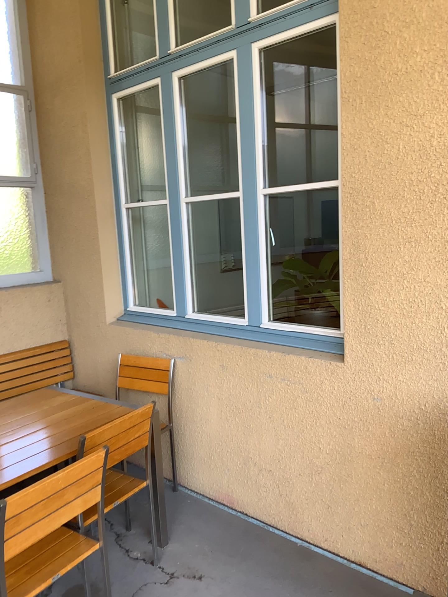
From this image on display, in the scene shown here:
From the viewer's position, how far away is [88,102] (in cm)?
339

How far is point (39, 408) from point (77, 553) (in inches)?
39.4

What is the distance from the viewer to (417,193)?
1.96 m

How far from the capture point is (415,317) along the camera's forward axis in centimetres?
203

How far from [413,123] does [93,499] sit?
189 centimetres

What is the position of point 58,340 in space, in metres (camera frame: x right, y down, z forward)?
(-1.29, 0.38, 3.90)

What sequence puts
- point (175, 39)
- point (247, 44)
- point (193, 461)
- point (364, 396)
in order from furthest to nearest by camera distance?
point (193, 461), point (175, 39), point (247, 44), point (364, 396)

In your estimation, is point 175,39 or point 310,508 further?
point 175,39

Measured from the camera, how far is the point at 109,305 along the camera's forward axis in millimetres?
3598

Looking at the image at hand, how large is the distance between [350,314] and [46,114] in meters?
2.82

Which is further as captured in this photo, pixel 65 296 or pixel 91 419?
pixel 65 296

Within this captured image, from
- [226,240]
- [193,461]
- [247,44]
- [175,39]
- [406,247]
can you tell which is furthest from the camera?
[226,240]

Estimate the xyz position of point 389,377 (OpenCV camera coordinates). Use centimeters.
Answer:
(72, 37, 215)

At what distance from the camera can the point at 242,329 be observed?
282cm

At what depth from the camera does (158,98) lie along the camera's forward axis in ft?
10.3

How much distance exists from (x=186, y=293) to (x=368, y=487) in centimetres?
157

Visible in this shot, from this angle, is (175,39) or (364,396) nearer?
(364,396)

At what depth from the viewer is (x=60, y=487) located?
171 cm

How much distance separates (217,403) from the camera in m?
2.90

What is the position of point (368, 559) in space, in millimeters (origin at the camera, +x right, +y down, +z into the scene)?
(687, 1264, 2348)

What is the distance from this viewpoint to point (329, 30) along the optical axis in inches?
94.5

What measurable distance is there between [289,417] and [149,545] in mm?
980

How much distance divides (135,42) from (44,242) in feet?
5.24
